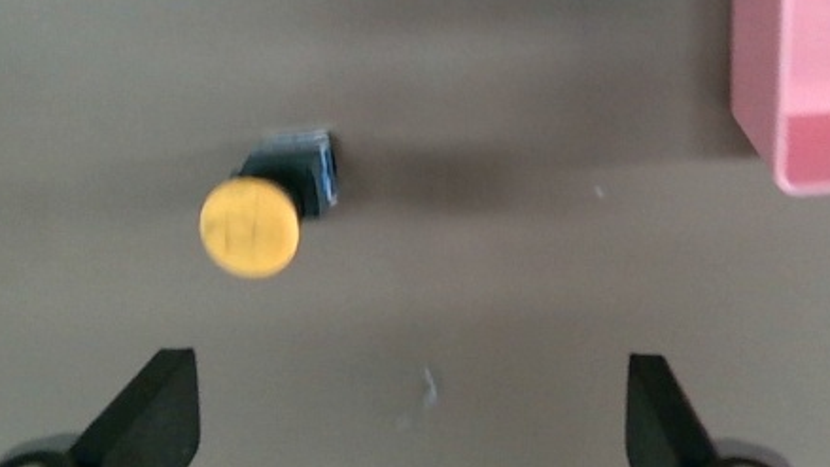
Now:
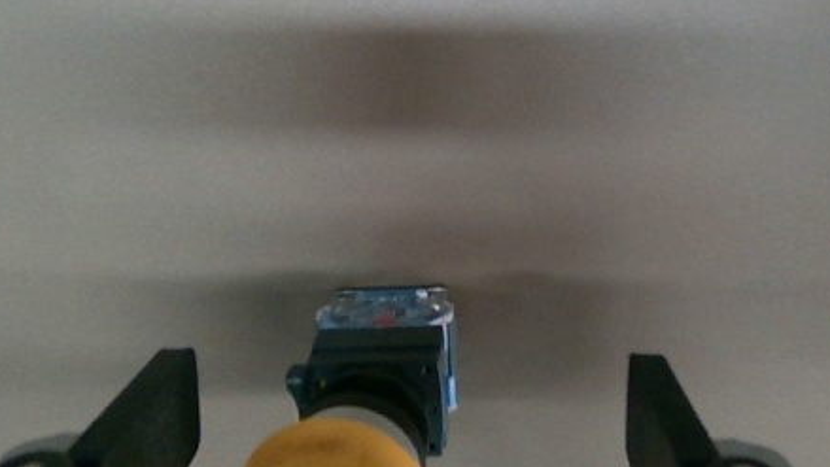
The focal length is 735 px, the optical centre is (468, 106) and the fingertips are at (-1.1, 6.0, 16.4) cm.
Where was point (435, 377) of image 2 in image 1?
[311, 174]
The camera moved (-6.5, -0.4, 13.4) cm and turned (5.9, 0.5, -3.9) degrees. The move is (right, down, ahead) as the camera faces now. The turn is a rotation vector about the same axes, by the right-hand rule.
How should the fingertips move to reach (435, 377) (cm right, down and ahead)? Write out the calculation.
Same point in image 1: (311, 174)
Lens distortion: small
Corrected for the turn = (311, 174) rotated by (-5.9, -0.5, 3.9) degrees = (295, 240)
Parallax in x = 295 - 435 = -140 px
Pixels from centre = 295 - 468 = -173 px
Depth = (focal length * move right - pixels from centre * move ahead) / parallax = (735 * (-6.5) - (-173) * 13.4) / (-140) = (-4777.5 - (-2318.2)) / (-140) = -2459.3 / (-140) = 17.6 cm
Right of the camera = (x - centre x) * depth / focal length = (435 - 468) * 17.6 / 735 = -0.8 cm
Down from the camera = (y - centre y) * depth / focal length = (377 - 106) * 17.6 / 735 = 6.5 cm
From the fingertips = (right, down, depth) - fingertips = (-0.8, 6.5, 17.6) - (-1.1, 6.0, 16.4) = (0.3, 0.5, 1.2) cm
Between the fingers? maybe
